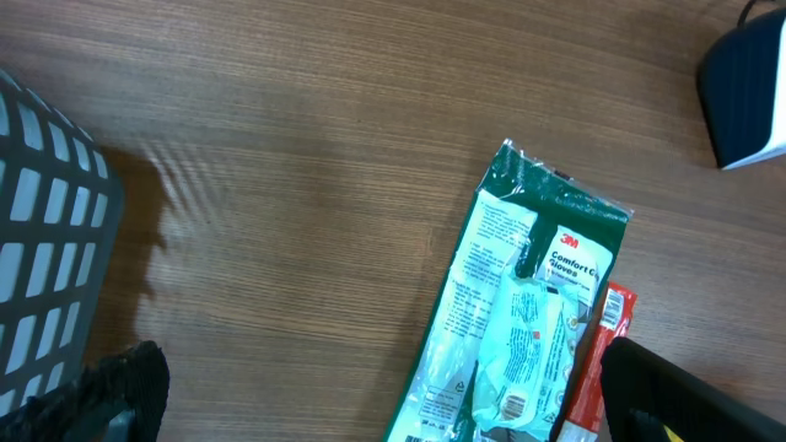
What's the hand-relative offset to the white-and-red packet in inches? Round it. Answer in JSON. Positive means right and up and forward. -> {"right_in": 6, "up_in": -8, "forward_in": 6}
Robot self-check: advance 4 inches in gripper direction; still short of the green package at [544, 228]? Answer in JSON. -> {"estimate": true}
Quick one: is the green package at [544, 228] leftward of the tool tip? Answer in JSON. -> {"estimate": false}
